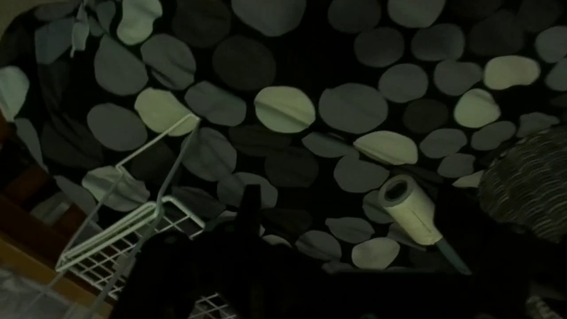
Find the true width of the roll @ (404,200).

approximately 59 millimetres

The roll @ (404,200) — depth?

approximately 472 millimetres

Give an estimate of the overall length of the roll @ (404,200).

approximately 122 millimetres

